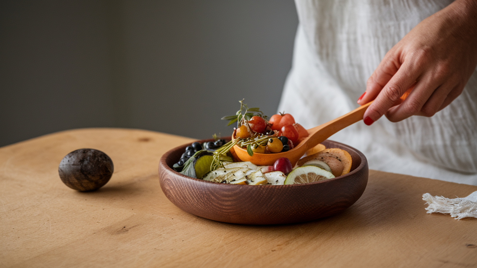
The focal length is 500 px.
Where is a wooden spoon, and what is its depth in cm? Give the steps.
Position in the image: (307, 141)
Edges: (240, 159), (411, 89)
Size in the image = √((411 − 240)² + (159 − 89)²) = 185 px
Actual size ≈ 25.1 cm
Distance from the camera = focal length × actual size / size in the image = 500 × 25.1 / 185 = 67.8 cm
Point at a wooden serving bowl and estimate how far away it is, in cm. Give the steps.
Position in the image: (263, 196)
Edges: (166, 194), (362, 193)
Size in the image = √((362 − 166)² + (194 − 193)²) = 196 px
Actual size ≈ 21.6 cm
Distance from the camera = focal length × actual size / size in the image = 500 × 21.6 / 196 = 55.1 cm
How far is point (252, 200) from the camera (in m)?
0.537
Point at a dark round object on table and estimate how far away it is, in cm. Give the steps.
Position in the image: (85, 169)
Edges: (58, 172), (113, 167)
Size in the image = √((113 − 58)² + (172 − 167)²) = 55 px
Actual size ≈ 7.5 cm
Distance from the camera = focal length × actual size / size in the image = 500 × 7.5 / 55 = 68.2 cm
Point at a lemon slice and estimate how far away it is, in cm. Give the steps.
Position in the image: (307, 175)
Edges: (284, 179), (331, 173)
Size in the image = √((331 − 284)² + (179 − 173)²) = 47 px
Actual size ≈ 5.5 cm
Distance from the camera = focal length × actual size / size in the image = 500 × 5.5 / 47 = 58.5 cm
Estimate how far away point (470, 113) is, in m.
0.856
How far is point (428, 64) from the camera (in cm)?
66.1
